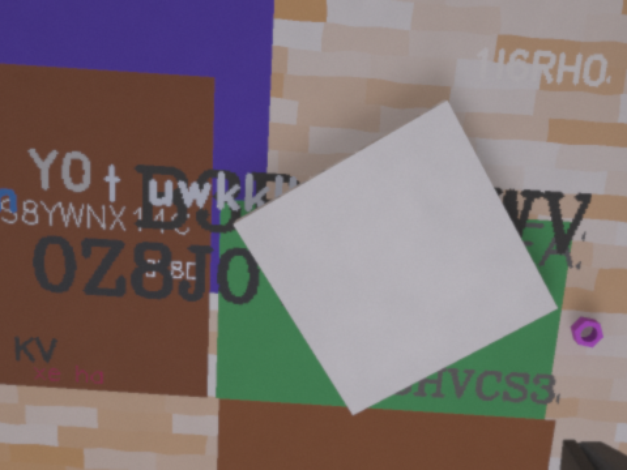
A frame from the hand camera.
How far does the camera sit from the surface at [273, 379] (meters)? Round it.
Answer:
Around 0.25 meters.
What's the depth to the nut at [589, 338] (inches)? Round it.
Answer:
Around 9 inches.
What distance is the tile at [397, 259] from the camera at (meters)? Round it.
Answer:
Around 0.23 meters.
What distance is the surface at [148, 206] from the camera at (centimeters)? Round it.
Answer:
Around 24 centimeters.
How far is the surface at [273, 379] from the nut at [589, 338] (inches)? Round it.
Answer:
Around 5 inches.
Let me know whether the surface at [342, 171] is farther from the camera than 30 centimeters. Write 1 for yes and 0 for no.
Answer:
0
